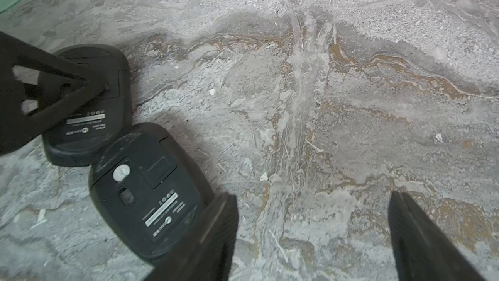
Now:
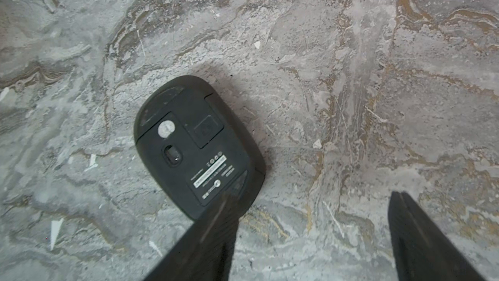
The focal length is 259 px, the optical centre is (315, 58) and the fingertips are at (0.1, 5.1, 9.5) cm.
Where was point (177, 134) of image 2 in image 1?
[132, 177]
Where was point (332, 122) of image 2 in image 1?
[277, 155]
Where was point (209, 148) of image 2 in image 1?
[162, 187]
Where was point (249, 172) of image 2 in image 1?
[199, 206]
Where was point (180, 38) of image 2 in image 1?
[139, 90]
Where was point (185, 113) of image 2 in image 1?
[141, 156]
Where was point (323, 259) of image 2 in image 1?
out of view
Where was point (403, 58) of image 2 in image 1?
[335, 96]
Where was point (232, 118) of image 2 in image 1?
[186, 159]
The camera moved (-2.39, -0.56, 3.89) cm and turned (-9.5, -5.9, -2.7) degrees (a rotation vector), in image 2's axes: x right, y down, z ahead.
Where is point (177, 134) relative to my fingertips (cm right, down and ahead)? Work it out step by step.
Match in image 1: (132, 177)
Lens distortion: small, but non-square pixels can throw off triangulation
Depth: about 16.9 cm
Right of the camera: about -8.9 cm
Down from the camera: about 4.6 cm
Offset = (right, down, depth) - fingertips = (-8.9, 4.6, 16.9) - (0.1, 5.1, 9.5) = (-9.0, -0.5, 7.4) cm
If I closed now, would that point be between the fingertips? no
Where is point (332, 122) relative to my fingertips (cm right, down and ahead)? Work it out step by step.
Match in image 1: (277, 155)
Lens distortion: small
Without the rotation = (277, 155) rotated by (9.5, 5.9, 2.7) degrees = (302, 107)
Disparity in x = 302 - 332 = -30 px
Pixels from centre = 302 - 315 = -13 px
Depth = (focal length * move right - pixels from centre * move ahead) / disparity = (259 * (-2.39) - (-13) * 3.89) / (-30) = (-619.01 - (-50.57)) / (-30) = -568.44 / (-30) = 18.9 cm
Right of the camera: about 1.3 cm
Down from the camera: about 4.4 cm
Offset = (right, down, depth) - fingertips = (1.3, 4.4, 18.9) - (0.1, 5.1, 9.5) = (1.2, -0.7, 9.4) cm
If I closed now, would that point be between the fingertips? no
